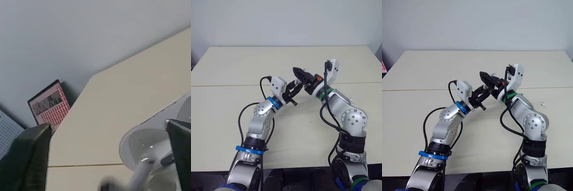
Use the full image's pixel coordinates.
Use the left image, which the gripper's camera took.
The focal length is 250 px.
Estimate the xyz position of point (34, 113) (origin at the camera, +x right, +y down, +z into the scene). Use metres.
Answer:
(-0.291, 0.089, 1.166)

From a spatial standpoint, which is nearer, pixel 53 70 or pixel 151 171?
pixel 151 171

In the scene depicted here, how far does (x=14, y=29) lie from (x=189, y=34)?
0.597 metres

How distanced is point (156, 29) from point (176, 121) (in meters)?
0.606

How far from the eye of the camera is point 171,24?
0.636 m

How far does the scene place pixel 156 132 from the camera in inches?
4.56

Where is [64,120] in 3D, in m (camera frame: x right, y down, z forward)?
(-0.100, 0.080, 0.781)

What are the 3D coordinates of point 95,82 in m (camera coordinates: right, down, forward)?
(-0.002, -0.043, 0.828)

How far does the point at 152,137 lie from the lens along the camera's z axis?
0.382 feet

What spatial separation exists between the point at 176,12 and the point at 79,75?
1.368 feet

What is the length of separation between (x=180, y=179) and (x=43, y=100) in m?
1.036

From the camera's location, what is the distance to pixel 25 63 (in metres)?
0.990

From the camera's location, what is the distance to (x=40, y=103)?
1.108 metres

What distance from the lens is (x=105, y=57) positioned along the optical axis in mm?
803

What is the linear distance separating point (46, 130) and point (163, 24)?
0.617 metres

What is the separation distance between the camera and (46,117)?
1107mm

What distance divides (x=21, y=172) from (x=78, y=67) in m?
0.828

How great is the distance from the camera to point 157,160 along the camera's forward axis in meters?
0.112

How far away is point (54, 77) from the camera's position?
974mm
